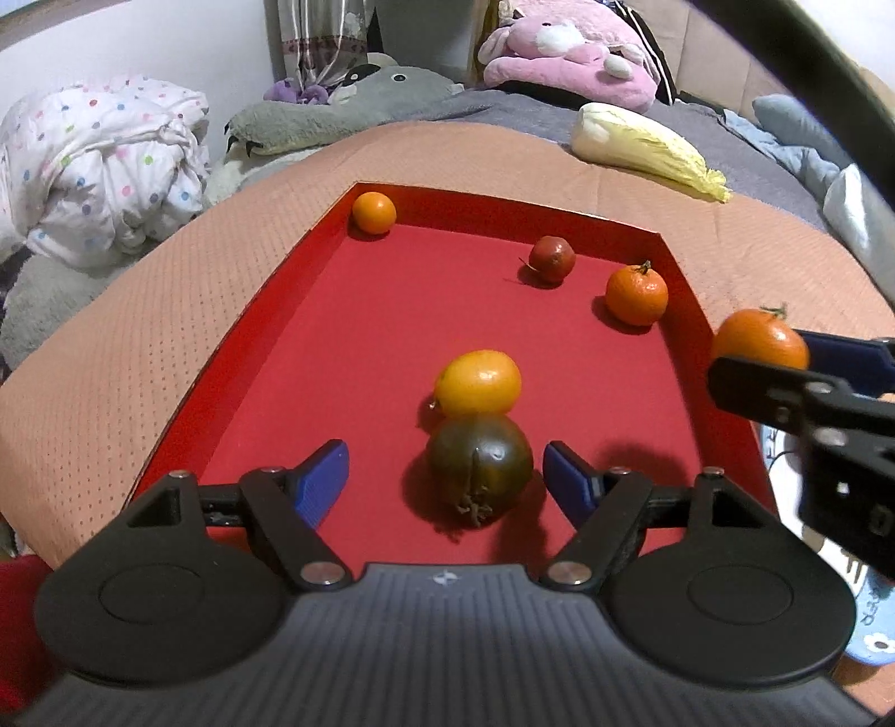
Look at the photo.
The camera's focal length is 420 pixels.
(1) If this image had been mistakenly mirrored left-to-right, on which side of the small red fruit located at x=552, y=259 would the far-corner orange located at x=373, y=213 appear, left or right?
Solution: right
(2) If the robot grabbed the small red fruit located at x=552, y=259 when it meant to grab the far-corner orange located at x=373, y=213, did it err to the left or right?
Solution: right
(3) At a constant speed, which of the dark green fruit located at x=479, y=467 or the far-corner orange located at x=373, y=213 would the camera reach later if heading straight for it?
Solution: the far-corner orange
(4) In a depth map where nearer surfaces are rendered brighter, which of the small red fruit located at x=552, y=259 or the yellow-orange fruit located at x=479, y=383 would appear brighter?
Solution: the yellow-orange fruit
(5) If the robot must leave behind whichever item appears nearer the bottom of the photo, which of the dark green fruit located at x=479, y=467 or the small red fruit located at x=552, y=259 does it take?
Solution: the small red fruit
